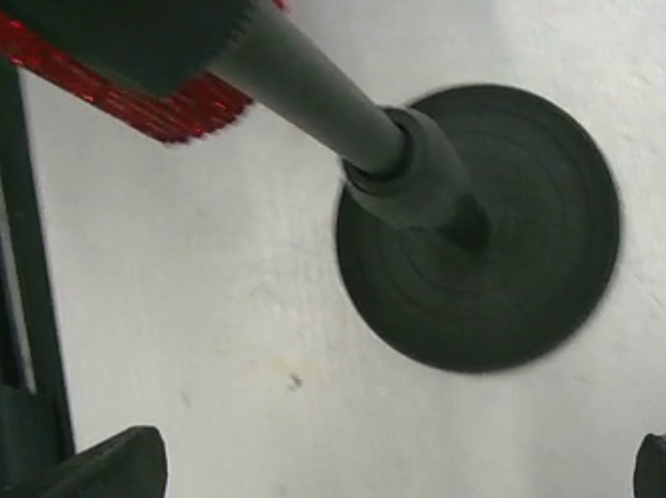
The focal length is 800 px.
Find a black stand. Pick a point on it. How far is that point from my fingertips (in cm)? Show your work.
Where the fingertips would meet: pixel (398, 452), depth ~ 14.9 cm
Black stand: pixel (479, 214), depth ~ 28.4 cm
Forward = object depth - fingertip depth = 28.4 - 14.9 = 13.5 cm
Right of the fingertips ~ 2.6 cm
Down from the fingertips ~ -6.8 cm
Distance = sqrt(forward**2 + right**2 + down**2) = sqrt(13.5**2 + 2.6**2 + (-6.8)**2) = 15.3 cm
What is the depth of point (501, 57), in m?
0.305
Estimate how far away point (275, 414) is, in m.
0.329
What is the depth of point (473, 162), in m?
0.298
